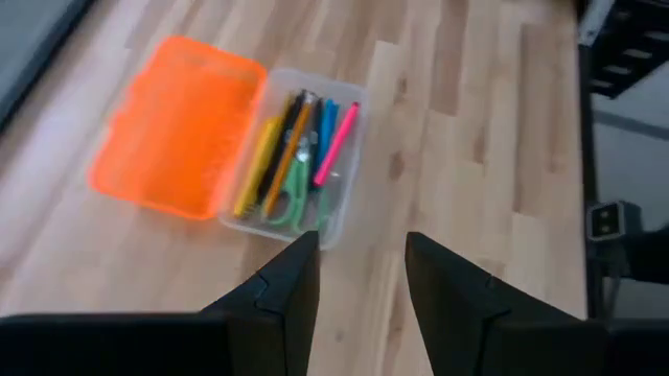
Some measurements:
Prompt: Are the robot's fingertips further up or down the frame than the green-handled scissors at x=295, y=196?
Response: down

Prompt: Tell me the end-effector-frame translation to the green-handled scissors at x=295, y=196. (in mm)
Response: 59 mm left, 84 mm down, 267 mm forward

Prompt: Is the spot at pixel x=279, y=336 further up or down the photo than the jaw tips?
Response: down

